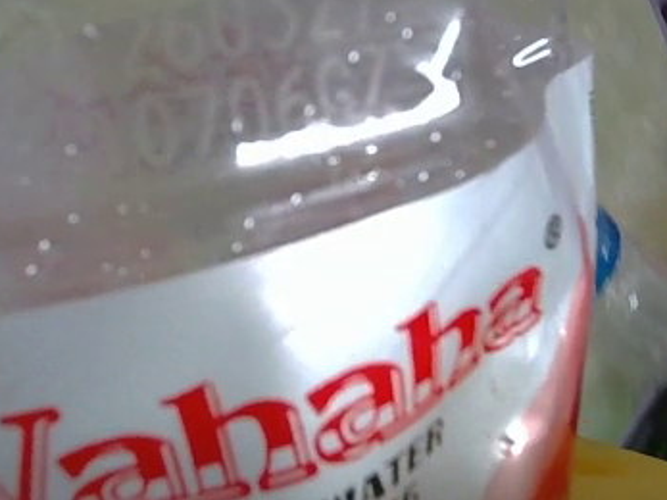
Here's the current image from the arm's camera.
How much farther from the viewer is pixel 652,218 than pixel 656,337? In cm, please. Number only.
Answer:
11.4
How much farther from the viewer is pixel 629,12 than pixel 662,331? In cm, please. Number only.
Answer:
13.8
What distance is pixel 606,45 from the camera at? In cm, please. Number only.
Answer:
52.0
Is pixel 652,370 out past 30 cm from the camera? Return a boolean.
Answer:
True
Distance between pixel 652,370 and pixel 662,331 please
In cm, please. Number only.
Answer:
6.3
